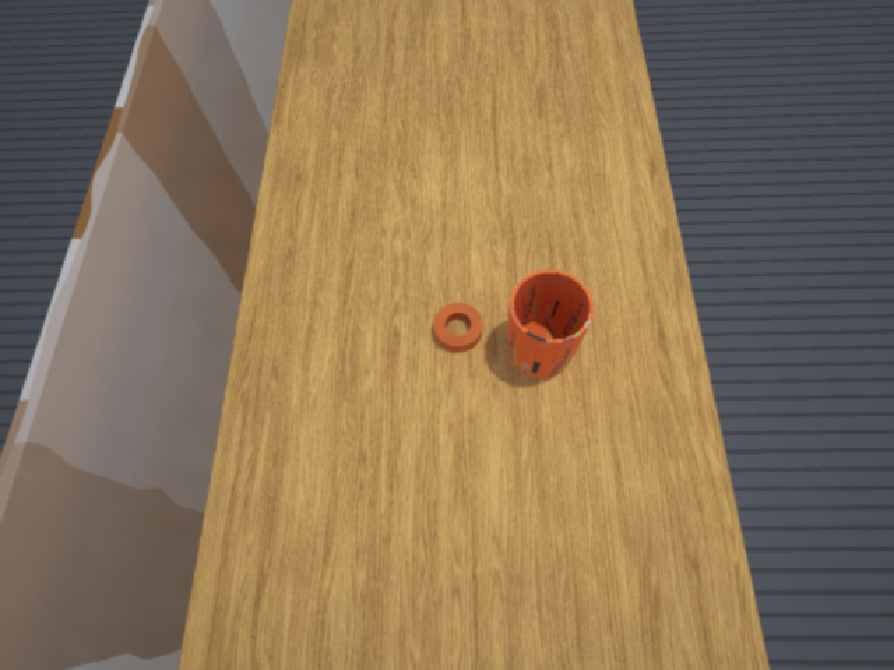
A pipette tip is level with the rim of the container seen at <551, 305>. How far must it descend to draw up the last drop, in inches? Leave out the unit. 4.3
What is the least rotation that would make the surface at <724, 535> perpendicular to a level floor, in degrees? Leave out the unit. 90
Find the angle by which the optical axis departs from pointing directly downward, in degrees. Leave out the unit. 25
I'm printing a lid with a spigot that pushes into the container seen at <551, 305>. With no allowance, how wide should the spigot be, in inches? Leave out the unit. 3.1
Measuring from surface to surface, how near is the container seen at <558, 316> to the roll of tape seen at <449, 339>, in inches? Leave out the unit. 1.3
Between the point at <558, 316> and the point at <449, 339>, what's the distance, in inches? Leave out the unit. 5.3
